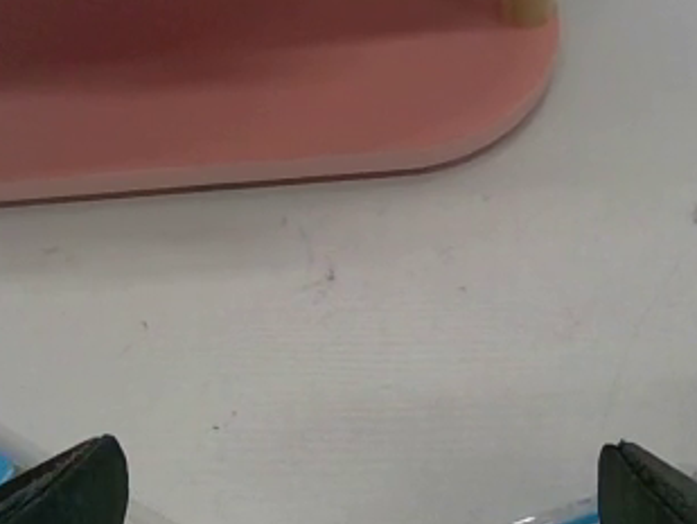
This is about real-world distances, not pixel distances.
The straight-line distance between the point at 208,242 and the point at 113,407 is 10.0 cm.
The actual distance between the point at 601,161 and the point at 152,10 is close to 26.7 cm.
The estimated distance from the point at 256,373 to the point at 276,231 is 8.2 cm.
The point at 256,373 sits 42.9 cm from the camera.
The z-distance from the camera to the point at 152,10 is 52.8 cm.
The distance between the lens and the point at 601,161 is 47.4 cm.
